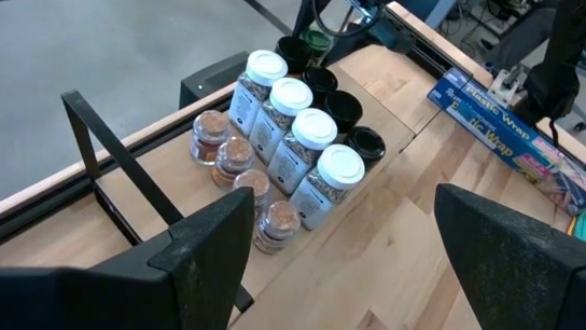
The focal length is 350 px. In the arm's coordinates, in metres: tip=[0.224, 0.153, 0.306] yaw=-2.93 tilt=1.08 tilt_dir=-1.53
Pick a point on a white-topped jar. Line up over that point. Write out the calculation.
White-topped jar: at (289, 99)
Where the gripper would land: below the picture
Offset right in the picture ≈ 0.017 m
Offset up in the picture ≈ 0.210 m
Picture right, in the arm's axes = (cos(yaw), sin(yaw)) = (cos(-2.93), sin(-2.93)) = (-0.978, -0.210)
Picture up, in the arm's axes = (-sin(yaw), cos(yaw)) = (0.210, -0.978)
Move = offset right × picture right + offset up × picture up = 0.017 × (-0.978, -0.210) + 0.210 × (0.210, -0.978) = (0.027, -0.209) m
Goal = tip + move = (0.224, 0.153) + (0.027, -0.209) = (0.251, -0.056) m
Distance to move = √(0.027² + (-0.209)²) = 0.211 m
Already lined up (within 0.02 m)? 0.211 ≥ 0.02, so no
